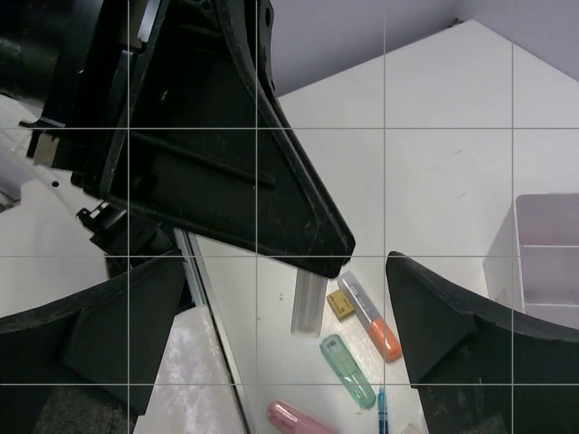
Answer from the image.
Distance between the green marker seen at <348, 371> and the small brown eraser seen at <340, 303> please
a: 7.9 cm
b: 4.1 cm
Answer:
a
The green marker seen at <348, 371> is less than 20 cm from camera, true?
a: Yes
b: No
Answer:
b
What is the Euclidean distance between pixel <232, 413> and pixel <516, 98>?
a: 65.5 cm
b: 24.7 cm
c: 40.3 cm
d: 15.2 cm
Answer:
a
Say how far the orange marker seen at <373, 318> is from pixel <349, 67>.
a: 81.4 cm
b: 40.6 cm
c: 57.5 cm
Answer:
c
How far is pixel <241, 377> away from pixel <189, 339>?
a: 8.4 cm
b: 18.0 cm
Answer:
a
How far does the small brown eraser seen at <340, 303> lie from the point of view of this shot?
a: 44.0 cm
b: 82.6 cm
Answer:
a
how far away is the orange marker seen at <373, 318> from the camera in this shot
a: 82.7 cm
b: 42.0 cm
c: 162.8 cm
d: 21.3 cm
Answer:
b
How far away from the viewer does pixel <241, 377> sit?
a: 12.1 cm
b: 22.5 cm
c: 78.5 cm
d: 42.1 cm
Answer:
d
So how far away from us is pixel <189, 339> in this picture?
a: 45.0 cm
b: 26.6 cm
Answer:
a
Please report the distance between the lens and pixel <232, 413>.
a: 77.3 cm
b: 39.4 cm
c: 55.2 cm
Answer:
b
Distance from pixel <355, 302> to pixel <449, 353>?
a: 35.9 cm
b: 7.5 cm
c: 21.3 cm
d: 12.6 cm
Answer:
a
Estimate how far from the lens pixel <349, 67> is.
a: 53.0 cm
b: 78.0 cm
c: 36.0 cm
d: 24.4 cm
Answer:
b
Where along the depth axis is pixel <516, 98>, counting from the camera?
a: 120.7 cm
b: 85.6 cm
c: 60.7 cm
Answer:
c
